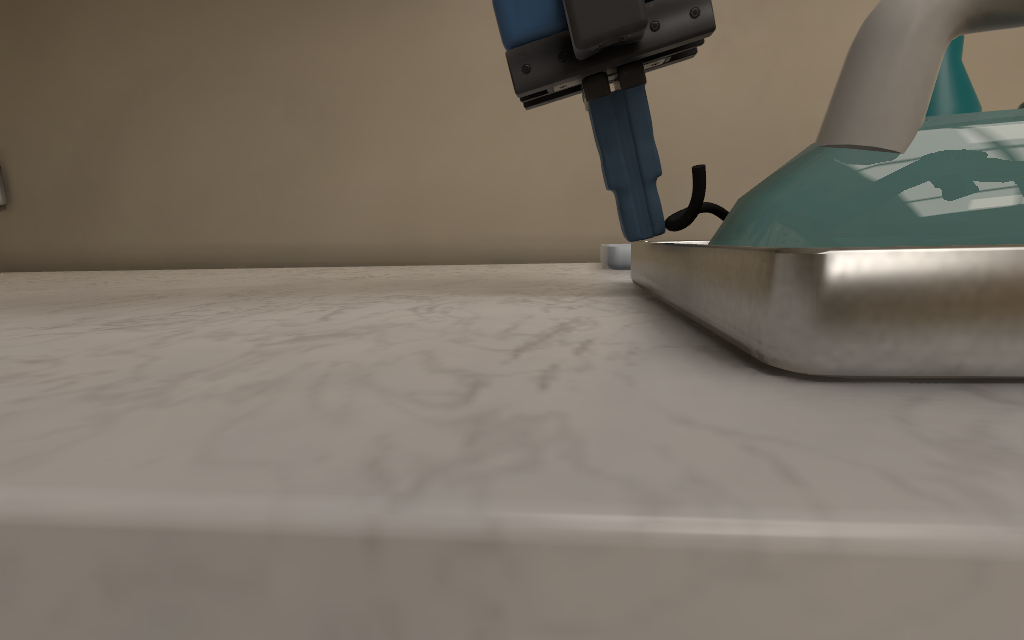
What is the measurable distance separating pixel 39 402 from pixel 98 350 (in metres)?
0.06

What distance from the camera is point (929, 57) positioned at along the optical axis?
198 millimetres

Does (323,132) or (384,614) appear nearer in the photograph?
(384,614)

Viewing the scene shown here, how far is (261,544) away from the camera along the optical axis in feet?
0.21

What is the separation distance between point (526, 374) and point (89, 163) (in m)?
0.89

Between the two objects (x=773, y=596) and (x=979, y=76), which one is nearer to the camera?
(x=773, y=596)

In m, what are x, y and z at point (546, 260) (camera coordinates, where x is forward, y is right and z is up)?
(0.683, 0.047, 0.081)

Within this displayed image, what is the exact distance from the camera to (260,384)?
0.398 feet

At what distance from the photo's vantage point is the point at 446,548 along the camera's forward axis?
63 millimetres

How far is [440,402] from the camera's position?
0.344ft

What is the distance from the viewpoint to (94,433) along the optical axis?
91 millimetres

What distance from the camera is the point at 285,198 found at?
2.307 feet

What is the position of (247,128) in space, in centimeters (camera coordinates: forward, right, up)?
(69.3, -36.4, 26.3)

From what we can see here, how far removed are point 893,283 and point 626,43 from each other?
17.5cm

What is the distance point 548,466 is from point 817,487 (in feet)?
0.12

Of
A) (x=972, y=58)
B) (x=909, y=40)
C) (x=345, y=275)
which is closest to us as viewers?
(x=909, y=40)

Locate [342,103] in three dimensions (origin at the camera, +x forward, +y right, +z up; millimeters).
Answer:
(675, -227, 290)

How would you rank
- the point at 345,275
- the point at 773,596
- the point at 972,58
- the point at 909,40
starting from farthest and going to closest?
the point at 972,58 → the point at 345,275 → the point at 909,40 → the point at 773,596

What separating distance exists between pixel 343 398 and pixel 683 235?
24.59 inches

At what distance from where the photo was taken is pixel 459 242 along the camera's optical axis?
0.69 metres

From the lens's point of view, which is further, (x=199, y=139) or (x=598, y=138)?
(x=199, y=139)

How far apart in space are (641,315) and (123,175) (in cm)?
81.8

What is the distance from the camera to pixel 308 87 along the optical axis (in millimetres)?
676
